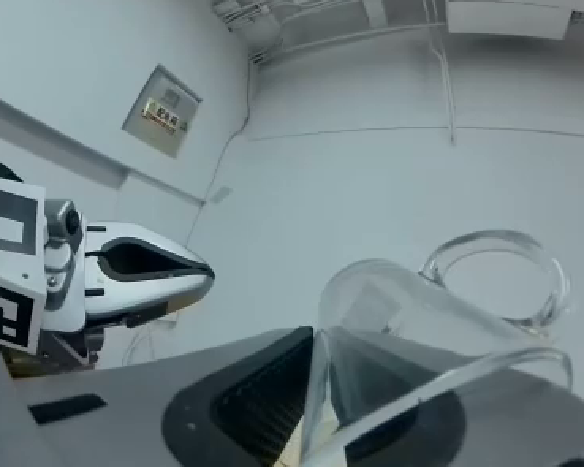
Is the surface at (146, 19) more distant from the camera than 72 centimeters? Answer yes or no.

yes

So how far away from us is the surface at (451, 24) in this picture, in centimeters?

103.6 centimeters

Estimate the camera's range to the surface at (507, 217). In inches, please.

37.5 inches

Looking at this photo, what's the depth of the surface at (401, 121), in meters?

1.371 meters

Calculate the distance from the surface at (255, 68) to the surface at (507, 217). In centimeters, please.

249.9 centimeters

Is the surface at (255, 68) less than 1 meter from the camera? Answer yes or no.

no

